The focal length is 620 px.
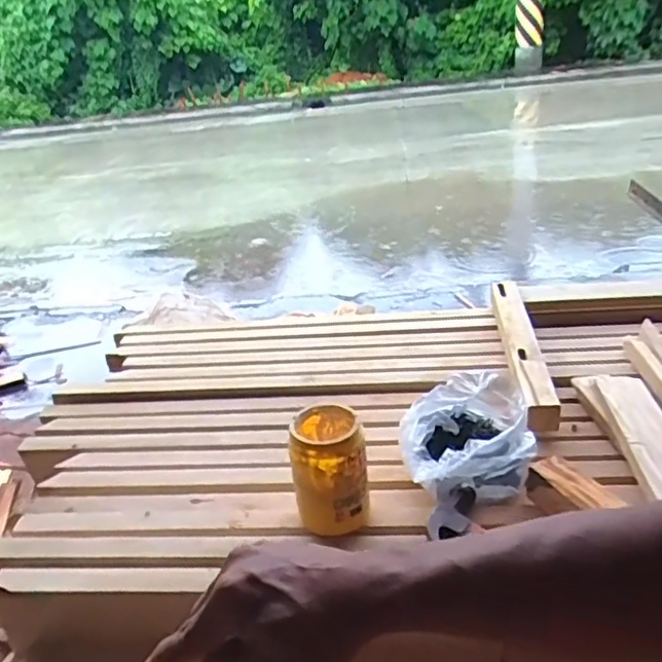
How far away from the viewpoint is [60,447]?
1024 millimetres

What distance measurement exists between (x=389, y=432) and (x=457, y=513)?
233 millimetres

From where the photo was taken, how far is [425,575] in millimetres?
372

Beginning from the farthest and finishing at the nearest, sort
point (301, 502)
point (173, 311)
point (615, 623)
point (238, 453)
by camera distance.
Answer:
point (173, 311), point (238, 453), point (301, 502), point (615, 623)

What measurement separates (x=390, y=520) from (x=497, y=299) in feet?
1.884

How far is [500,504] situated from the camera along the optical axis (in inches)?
31.77

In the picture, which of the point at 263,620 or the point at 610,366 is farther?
the point at 610,366

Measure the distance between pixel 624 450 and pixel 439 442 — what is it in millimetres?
252

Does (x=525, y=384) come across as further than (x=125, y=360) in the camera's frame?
No

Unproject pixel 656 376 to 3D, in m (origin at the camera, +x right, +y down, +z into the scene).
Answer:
(0.510, 0.072, 0.974)

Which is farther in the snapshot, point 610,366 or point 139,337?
point 139,337

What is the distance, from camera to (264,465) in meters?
0.941

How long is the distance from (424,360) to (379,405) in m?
0.136

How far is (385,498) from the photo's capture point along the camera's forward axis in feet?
2.792

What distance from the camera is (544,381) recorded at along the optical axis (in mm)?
978

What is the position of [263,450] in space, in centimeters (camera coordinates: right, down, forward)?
(-10.5, 18.7, 96.8)

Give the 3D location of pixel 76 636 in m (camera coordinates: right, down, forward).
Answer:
(-0.320, 0.385, 0.781)

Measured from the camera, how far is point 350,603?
0.362 meters

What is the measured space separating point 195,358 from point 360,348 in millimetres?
332

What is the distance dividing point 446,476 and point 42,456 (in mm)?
670

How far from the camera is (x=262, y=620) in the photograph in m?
0.359

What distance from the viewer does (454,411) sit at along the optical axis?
36.18 inches

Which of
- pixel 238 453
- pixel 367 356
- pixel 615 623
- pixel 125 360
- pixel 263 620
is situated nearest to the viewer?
pixel 263 620
